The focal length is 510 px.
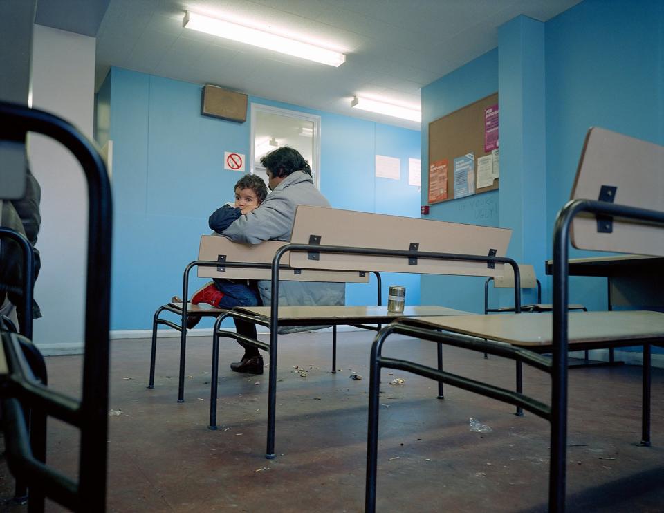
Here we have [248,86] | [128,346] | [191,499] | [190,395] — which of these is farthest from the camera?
[248,86]

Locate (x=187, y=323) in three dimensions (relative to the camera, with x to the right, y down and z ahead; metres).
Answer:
(-0.66, 0.30, 2.30)

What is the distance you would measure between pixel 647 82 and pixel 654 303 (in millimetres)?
1794

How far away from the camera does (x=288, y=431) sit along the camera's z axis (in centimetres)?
177

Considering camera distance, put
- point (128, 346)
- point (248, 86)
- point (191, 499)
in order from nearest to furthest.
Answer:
1. point (191, 499)
2. point (128, 346)
3. point (248, 86)

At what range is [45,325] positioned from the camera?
360cm

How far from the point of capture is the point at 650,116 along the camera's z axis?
3.46m

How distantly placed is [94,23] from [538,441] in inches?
152

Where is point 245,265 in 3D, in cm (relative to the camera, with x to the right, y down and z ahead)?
(-39, 4, 228)

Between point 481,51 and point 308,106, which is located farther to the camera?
point 308,106

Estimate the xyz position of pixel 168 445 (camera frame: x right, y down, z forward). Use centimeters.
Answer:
(-52, 60, 159)

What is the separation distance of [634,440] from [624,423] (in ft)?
0.75

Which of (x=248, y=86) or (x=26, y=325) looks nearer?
(x=26, y=325)

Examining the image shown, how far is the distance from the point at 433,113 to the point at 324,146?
1470 millimetres

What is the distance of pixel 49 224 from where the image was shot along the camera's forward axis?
3.63m

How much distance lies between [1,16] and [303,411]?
1690 millimetres

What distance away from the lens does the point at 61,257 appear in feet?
12.0

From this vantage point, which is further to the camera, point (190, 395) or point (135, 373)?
point (135, 373)

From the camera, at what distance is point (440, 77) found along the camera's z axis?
17.4 feet

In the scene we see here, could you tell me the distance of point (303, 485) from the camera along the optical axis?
1276 millimetres

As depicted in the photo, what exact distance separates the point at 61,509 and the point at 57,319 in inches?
113

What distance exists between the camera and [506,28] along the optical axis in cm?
429

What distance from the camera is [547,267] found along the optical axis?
3.15m
